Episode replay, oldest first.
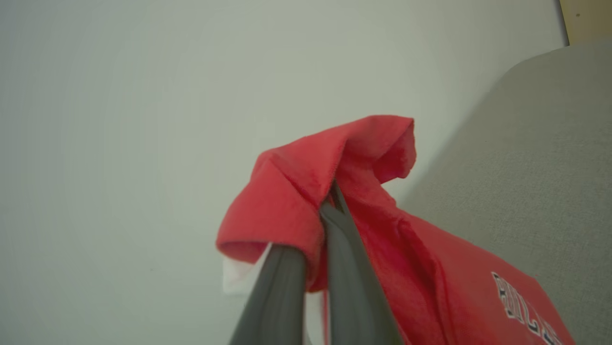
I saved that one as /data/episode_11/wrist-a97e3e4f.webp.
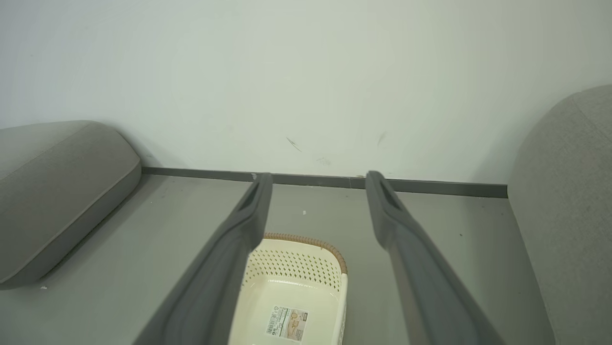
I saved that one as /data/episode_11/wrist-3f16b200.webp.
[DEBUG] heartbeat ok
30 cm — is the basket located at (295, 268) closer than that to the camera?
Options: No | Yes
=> No
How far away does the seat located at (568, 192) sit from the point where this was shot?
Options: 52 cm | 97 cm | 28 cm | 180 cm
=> 28 cm
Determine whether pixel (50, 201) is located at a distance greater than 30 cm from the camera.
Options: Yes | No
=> Yes
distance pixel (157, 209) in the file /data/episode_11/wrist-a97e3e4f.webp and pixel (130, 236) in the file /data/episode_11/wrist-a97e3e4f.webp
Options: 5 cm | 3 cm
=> 5 cm
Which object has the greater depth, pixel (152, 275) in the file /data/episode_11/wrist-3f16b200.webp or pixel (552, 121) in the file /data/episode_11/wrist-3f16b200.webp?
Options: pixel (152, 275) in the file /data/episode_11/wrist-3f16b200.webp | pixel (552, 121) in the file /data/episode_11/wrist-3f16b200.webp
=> pixel (152, 275) in the file /data/episode_11/wrist-3f16b200.webp
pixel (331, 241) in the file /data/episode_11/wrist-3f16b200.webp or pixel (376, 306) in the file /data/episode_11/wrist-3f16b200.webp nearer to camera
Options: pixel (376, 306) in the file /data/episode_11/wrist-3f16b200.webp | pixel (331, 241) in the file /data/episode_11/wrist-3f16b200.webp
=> pixel (376, 306) in the file /data/episode_11/wrist-3f16b200.webp
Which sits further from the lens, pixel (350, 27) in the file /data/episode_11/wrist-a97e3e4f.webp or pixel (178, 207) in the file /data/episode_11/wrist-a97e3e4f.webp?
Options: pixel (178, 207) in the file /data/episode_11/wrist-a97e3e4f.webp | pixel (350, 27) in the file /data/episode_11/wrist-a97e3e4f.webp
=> pixel (350, 27) in the file /data/episode_11/wrist-a97e3e4f.webp
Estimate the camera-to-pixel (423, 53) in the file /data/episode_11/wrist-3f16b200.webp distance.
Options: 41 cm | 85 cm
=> 41 cm
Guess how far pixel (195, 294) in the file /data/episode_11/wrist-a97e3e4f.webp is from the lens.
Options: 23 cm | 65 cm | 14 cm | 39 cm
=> 39 cm
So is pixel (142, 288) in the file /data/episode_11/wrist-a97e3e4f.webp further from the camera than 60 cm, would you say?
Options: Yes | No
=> No
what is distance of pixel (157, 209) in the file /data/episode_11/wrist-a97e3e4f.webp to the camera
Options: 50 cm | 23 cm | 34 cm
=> 34 cm
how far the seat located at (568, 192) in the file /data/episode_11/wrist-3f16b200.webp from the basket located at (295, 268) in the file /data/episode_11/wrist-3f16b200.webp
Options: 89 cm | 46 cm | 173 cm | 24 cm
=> 46 cm
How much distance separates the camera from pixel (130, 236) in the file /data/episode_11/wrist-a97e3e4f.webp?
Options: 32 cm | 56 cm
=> 32 cm
